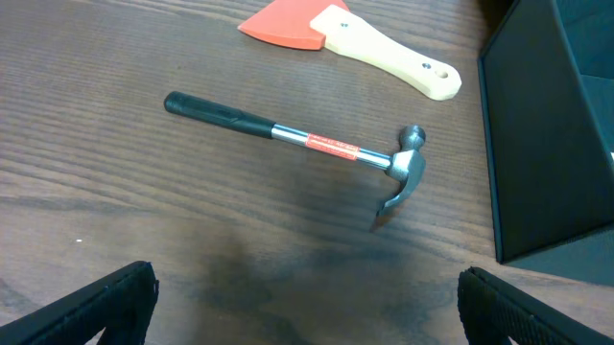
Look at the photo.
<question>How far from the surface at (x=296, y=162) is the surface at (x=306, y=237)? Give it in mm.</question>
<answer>52 mm</answer>
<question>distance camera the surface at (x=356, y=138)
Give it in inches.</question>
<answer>8.7 in</answer>
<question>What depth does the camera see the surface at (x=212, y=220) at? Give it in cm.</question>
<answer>18.8 cm</answer>
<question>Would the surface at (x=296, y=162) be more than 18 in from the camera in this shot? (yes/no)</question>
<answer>no</answer>
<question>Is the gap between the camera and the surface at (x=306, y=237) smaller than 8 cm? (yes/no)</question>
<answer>no</answer>
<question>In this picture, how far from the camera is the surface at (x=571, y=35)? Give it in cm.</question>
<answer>24.0 cm</answer>
